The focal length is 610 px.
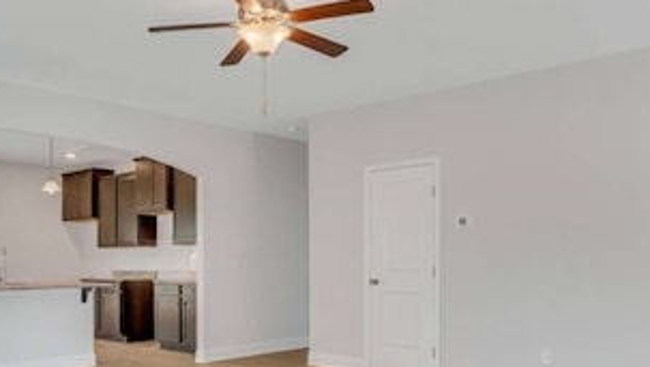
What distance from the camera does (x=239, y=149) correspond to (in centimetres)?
746

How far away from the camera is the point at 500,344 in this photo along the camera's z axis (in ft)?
18.0

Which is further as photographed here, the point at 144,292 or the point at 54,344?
the point at 144,292

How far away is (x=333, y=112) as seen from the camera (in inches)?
269

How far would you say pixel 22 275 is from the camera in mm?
8963

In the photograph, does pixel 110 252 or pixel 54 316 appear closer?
pixel 54 316

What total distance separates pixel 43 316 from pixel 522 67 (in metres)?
5.15

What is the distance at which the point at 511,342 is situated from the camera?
543 centimetres

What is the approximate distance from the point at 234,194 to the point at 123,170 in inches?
109

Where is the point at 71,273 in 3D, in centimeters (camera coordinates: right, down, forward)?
(-423, 149, 962)

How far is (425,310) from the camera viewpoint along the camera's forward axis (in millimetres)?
5965

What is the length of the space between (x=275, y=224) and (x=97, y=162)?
10.0 feet

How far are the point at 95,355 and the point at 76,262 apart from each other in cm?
334

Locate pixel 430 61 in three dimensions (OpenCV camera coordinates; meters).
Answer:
(0.80, -0.95, 5.20)

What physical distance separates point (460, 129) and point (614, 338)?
221 cm

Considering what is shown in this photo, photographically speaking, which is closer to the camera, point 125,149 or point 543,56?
point 543,56

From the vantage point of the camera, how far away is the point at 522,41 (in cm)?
485

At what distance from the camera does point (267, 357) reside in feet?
23.5

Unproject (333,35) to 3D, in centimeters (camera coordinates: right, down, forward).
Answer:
(3, -103, 453)

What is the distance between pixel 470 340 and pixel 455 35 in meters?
2.68

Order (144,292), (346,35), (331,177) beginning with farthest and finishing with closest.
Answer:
(144,292)
(331,177)
(346,35)

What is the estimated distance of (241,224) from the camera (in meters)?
7.36

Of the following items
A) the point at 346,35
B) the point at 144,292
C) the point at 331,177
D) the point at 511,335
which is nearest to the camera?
the point at 346,35
